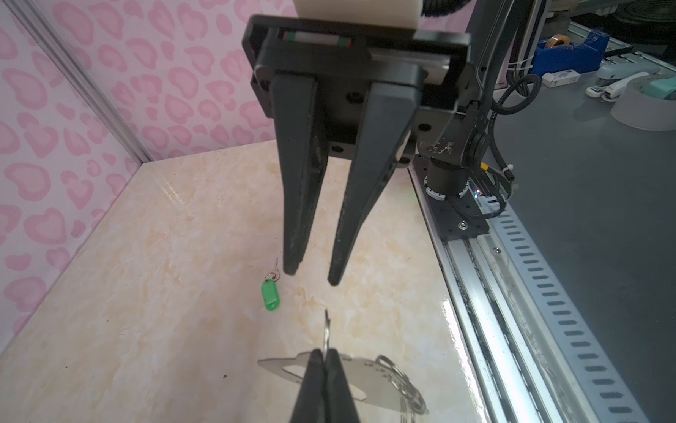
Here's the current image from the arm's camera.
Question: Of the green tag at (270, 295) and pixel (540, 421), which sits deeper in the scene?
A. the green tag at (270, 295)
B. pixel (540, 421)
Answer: A

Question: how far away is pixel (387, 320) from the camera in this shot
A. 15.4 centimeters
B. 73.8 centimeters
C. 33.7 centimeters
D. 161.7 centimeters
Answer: C

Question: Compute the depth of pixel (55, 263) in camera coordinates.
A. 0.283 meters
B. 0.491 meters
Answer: B

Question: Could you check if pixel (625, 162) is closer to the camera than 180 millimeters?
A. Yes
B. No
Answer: B

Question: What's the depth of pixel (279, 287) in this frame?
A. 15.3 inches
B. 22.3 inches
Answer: A

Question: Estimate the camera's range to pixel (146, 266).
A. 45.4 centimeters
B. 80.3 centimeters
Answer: A

